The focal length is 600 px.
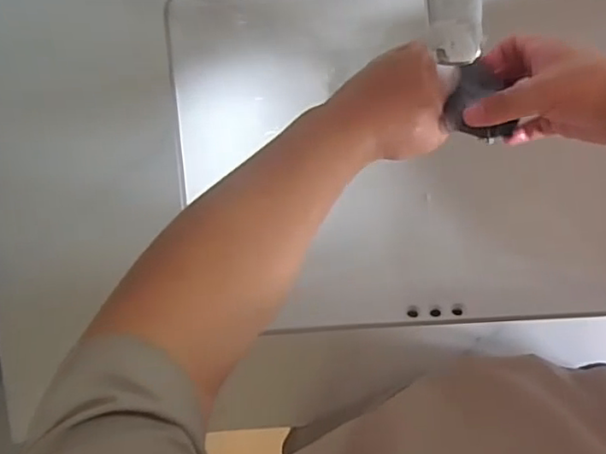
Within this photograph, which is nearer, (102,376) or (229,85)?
(102,376)

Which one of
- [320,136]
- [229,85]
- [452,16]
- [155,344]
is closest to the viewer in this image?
[155,344]

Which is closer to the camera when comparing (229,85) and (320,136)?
(320,136)

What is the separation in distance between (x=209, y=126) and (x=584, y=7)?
0.35 m

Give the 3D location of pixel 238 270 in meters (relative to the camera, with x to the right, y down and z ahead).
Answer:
(-0.037, 0.025, 0.363)

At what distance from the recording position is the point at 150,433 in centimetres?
27.5

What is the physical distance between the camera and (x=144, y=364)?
1.004 ft

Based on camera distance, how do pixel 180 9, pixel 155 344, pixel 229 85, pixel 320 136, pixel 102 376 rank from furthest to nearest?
pixel 229 85
pixel 180 9
pixel 320 136
pixel 155 344
pixel 102 376

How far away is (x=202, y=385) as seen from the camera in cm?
34.3

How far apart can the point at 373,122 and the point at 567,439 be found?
239 mm

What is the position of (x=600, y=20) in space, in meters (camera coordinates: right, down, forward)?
(0.258, -0.180, 0.487)

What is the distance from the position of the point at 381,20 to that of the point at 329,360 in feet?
1.12

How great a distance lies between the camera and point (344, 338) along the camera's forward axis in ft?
1.75

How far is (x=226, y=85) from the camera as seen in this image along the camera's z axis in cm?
55.8

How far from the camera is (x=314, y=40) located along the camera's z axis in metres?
0.59

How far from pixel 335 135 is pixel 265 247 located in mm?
103

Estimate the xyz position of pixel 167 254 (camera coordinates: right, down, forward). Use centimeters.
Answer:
(-7.5, 1.5, 34.9)

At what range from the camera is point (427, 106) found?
1.421 feet

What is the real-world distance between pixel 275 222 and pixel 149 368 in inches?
4.76

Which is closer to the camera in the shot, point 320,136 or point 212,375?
point 212,375

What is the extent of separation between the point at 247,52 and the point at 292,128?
6.63 inches

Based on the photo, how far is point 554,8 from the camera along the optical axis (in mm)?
496

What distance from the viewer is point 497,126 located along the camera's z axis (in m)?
0.43
